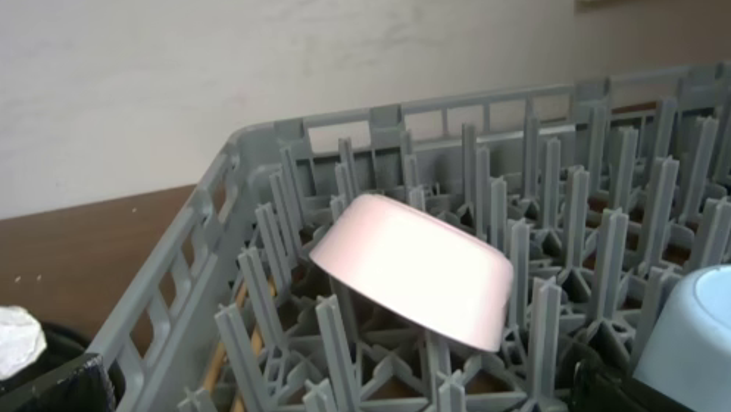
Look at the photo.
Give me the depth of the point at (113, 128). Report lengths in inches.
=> 22.8
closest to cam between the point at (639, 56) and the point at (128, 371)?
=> point at (128, 371)
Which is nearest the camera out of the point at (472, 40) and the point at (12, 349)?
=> point at (12, 349)
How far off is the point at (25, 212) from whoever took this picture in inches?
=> 24.2
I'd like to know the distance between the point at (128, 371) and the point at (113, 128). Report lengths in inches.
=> 17.1
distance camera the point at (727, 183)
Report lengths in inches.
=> 17.1
